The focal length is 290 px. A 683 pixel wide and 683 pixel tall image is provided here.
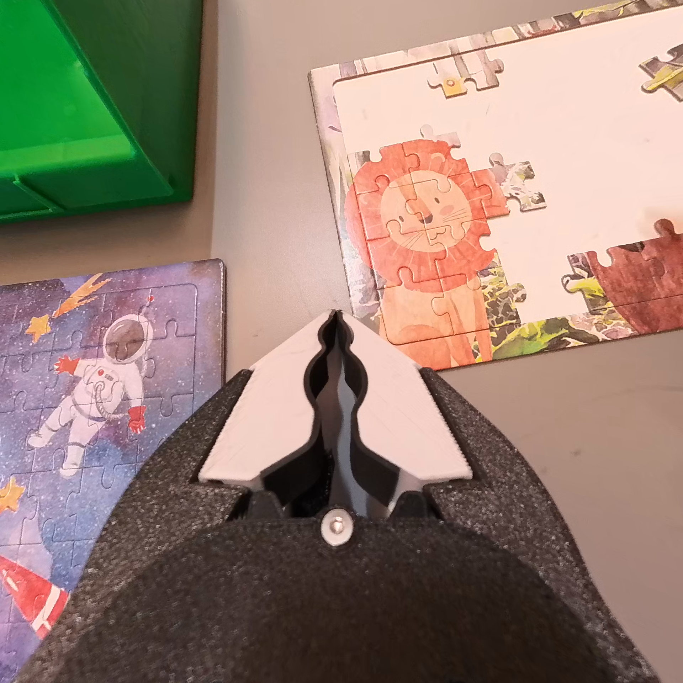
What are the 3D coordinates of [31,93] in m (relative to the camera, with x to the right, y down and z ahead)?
(-0.230, -0.184, 0.213)

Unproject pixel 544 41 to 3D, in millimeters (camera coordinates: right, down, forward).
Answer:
(132, -196, 187)

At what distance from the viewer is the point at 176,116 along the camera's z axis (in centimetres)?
16.7

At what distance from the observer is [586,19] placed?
7.41 inches

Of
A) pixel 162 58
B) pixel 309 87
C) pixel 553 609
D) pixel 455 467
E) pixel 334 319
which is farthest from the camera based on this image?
pixel 309 87

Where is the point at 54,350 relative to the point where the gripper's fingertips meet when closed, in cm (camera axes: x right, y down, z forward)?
(-15.9, 1.9, 0.6)

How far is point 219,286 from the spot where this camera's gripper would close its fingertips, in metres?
0.071

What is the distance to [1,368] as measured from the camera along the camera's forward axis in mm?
159

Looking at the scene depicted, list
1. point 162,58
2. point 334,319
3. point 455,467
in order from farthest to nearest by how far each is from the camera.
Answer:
point 162,58 > point 334,319 > point 455,467

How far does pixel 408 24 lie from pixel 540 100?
108 mm

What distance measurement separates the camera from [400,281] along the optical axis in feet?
0.514

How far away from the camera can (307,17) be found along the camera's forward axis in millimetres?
211

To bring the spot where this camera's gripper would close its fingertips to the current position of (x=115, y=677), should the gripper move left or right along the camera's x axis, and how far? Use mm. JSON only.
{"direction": "left", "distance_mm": 29}

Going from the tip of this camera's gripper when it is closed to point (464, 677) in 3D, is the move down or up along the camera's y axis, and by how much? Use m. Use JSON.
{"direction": "down", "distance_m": 0.058}

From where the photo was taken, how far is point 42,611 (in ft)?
0.420

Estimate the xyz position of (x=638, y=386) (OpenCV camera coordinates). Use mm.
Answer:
(139, 21, 134)

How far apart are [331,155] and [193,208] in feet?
0.306

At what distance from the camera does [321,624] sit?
41mm

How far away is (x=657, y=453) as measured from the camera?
12.7 cm

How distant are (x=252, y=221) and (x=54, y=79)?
8.12 inches

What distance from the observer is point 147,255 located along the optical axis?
0.175 m

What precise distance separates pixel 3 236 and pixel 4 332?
0.235 feet

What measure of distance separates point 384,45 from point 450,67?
0.050 metres

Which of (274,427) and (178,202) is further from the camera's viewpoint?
(178,202)

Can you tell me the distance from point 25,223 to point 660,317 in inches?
14.61

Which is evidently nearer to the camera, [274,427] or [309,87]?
[274,427]
